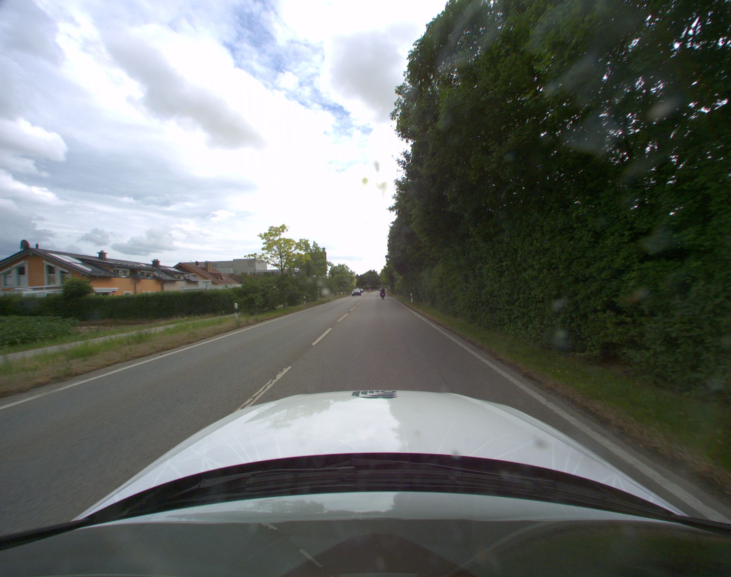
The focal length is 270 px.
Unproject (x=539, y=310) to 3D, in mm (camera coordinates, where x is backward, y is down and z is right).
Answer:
(-6645, 559, 4096)

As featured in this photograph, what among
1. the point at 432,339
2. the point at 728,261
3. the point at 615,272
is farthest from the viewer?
the point at 432,339

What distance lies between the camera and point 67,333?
12089mm

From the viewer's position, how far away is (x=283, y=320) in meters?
14.4

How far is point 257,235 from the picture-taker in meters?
23.3

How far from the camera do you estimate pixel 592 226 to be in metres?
4.56

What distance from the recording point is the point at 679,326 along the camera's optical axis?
3478mm

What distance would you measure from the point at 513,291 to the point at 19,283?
40.6 metres

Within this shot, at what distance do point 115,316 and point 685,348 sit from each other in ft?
96.0

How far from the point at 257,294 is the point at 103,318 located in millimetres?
13588

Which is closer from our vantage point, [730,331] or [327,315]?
[730,331]

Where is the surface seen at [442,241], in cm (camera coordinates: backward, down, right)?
(-1173, -193, 310)

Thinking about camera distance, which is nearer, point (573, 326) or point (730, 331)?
point (730, 331)

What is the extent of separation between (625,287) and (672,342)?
34.6 inches

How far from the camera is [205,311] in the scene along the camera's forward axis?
2128 cm

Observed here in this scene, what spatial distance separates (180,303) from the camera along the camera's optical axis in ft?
68.6

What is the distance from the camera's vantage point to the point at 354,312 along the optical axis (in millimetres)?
16571

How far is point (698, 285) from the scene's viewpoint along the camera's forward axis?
3142 mm

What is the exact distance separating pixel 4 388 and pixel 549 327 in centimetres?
1006

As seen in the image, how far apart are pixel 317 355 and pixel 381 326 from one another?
4.78 meters

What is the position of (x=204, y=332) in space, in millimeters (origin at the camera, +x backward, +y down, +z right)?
(-10010, 1661, -6075)

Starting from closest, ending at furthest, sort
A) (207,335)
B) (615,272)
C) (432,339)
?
(615,272), (432,339), (207,335)

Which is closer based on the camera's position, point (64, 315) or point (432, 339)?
point (432, 339)
